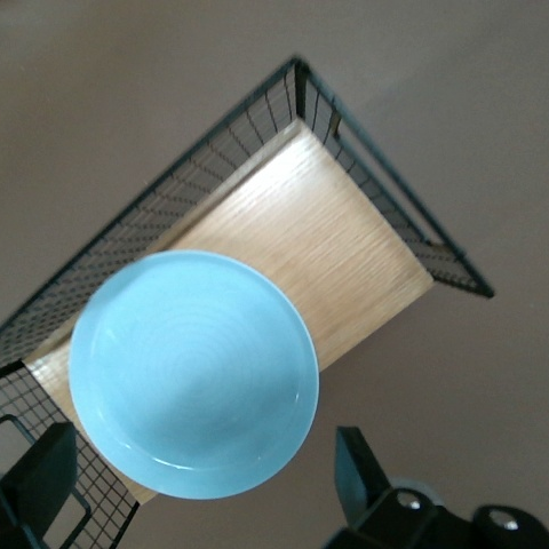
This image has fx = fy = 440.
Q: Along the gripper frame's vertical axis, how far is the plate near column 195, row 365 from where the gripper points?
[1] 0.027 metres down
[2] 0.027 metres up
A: 1
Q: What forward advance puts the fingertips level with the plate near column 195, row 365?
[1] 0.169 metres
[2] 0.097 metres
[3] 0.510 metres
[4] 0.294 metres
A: 1
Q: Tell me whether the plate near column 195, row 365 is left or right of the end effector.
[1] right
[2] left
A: 2
